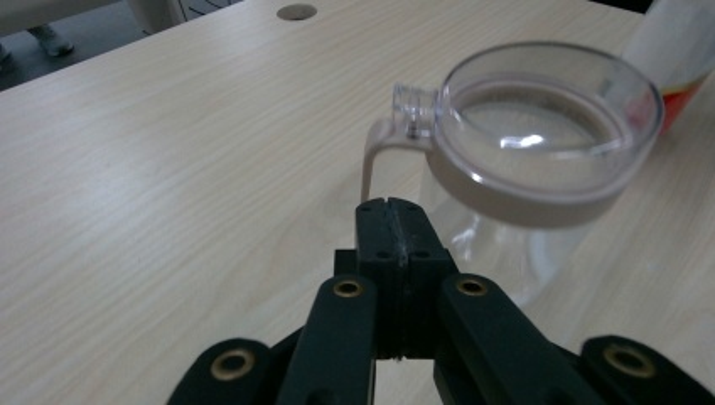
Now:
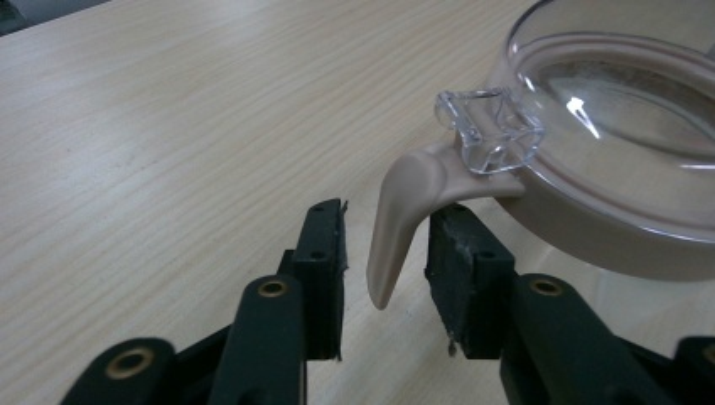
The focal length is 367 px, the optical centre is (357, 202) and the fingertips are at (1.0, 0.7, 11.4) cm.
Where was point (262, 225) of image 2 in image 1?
[260, 218]
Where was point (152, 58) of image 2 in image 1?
[171, 89]
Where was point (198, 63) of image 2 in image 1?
[209, 92]
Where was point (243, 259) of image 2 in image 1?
[245, 244]
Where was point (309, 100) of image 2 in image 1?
[300, 120]
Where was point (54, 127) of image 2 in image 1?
[95, 147]
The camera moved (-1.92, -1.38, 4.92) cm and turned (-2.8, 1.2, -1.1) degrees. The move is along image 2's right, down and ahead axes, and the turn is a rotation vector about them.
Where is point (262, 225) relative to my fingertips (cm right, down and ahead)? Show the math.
Same point in image 1: (260, 218)
Lens distortion: small
With the camera's turn undone = (260, 218) rotated by (2.8, -1.2, 1.1) degrees = (252, 198)
Shift in y = 198 - 225 = -27 px
Pixels from centre = 198 - 202 = -4 px
Depth = (focal length * move down - pixels from centre * move ahead) / shift = (367 * (-1.38) - (-4) * 4.92) / (-27) = (-506.46 - (-19.68)) / (-27) = -486.78 / (-27) = 18.0 cm
Right of the camera = (x - centre x) * depth / focal length = (262 - 357) * 18.0 / 367 = -4.7 cm
Down from the camera = (y - centre y) * depth / focal length = (225 - 202) * 18.0 / 367 = 1.1 cm
Offset = (right, down, depth) - fingertips = (-4.7, 1.1, 18.0) - (1.0, 0.7, 11.4) = (-5.7, 0.4, 6.6) cm
Between the fingers? no
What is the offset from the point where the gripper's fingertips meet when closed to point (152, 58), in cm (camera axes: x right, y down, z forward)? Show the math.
Same point in image 1: (171, 89)
Lens distortion: small
With the camera's turn undone = (171, 89) rotated by (2.8, -1.2, 1.1) degrees = (160, 64)
Shift in x = 160 - 152 = 8 px, too small to triangulate
Depth by eye ≈ 28.1 cm
Right of the camera ≈ -15.9 cm
Down from the camera ≈ -11.2 cm
Offset = (right, down, depth) - fingertips = (-15.9, -11.2, 28.1) - (1.0, 0.7, 11.4) = (-16.9, -11.9, 16.7) cm
Between the fingers? no
